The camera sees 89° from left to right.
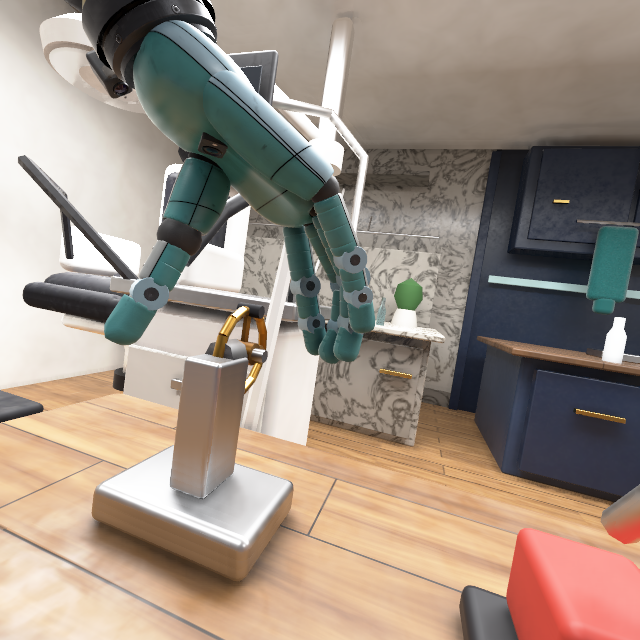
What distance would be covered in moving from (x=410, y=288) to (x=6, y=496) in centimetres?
305.0

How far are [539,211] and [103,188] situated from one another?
13.786 feet

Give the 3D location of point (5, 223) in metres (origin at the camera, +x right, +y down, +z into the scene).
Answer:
(-2.273, -0.697, 2.348)

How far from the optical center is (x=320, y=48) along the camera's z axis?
101.49 inches

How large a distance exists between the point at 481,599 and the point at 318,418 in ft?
8.336

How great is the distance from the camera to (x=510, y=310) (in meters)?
3.640

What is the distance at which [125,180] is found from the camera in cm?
318.9

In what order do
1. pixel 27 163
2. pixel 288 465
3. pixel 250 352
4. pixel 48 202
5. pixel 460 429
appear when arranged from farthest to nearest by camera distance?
pixel 460 429
pixel 48 202
pixel 27 163
pixel 288 465
pixel 250 352

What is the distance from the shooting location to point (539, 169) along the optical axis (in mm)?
3273

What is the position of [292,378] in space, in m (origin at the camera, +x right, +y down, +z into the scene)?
(-0.087, 0.185, 1.029)

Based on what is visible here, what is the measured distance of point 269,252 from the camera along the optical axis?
3998 millimetres

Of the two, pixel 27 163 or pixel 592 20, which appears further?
pixel 592 20

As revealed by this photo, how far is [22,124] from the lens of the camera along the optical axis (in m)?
2.352

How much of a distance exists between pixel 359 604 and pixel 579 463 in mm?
2540

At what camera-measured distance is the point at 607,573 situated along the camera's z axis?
222 mm

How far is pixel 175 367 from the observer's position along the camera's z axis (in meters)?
0.997

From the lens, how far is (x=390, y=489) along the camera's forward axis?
472 millimetres

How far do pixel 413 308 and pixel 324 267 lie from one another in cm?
306.1

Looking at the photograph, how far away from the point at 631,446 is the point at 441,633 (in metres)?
2.591

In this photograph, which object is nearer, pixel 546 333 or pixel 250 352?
pixel 250 352

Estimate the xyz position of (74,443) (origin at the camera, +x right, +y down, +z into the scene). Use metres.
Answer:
(-0.356, 0.179, 0.471)

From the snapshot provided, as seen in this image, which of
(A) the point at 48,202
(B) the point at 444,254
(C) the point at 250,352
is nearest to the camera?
(C) the point at 250,352

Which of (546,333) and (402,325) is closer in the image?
(402,325)
